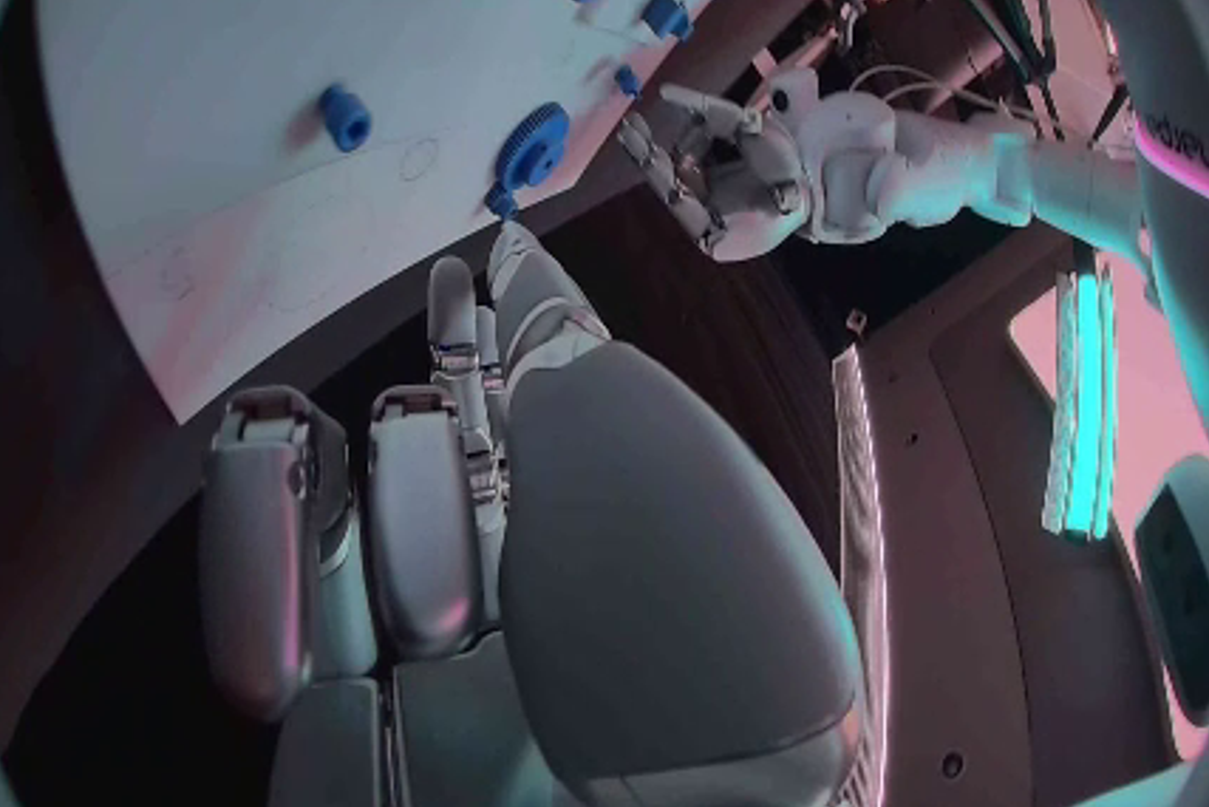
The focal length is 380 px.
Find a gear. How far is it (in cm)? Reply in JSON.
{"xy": [528, 145], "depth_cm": 22.6}
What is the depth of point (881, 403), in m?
2.067
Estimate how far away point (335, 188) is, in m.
0.133
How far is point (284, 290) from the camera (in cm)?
14.8
